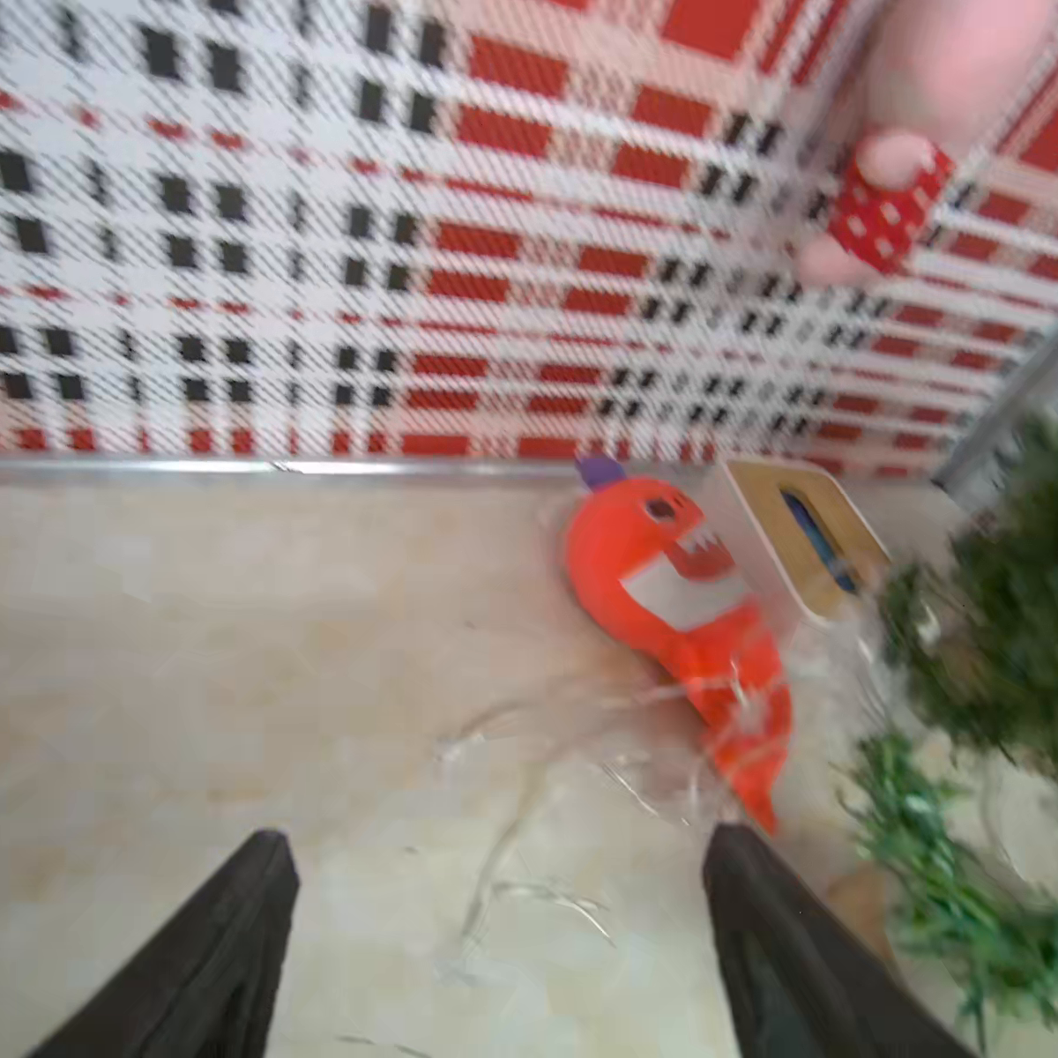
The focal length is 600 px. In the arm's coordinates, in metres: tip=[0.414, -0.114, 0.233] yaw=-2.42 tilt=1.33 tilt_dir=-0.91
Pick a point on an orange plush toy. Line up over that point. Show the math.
Orange plush toy: at (677, 605)
Where the gripper would land: below the image
Gap right in the image: about 0.150 m
Gap up in the image: about 0.209 m
Image right, in the arm's axes = (cos(yaw), sin(yaw)) = (cos(-2.42), sin(-2.42)) = (-0.751, -0.661)
Image up, in the arm's axes = (-sin(yaw), cos(yaw)) = (0.661, -0.751)
Move = gap right * image right + gap up * image up = 0.150 * (-0.751, -0.661) + 0.209 * (0.661, -0.751) = (0.025, -0.256) m
Goal = tip + move = (0.414, -0.114) + (0.025, -0.256) = (0.439, -0.370) m
Distance to move = sqrt(0.025^2 + (-0.256)^2) = 0.257 m
Already lined up (within 0.02 m)? 0.257 >= 0.02, so no
